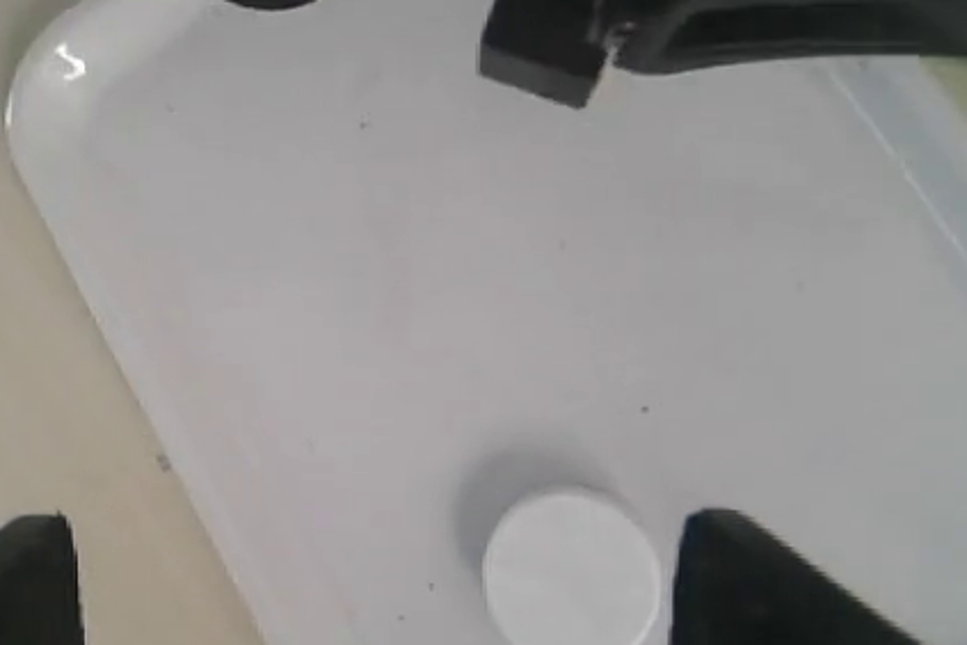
how far is the white bottle cap off the gripper centerline, left or right? In inches, please. Round it. right by 2
Does the TCP fall short of the white bottle cap after 4 in along its heading? (yes/no) Yes
Project the fingertip-to-white tray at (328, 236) vector onto the approach axis: how long is it? In inches, please. Round it. Digits only. 7
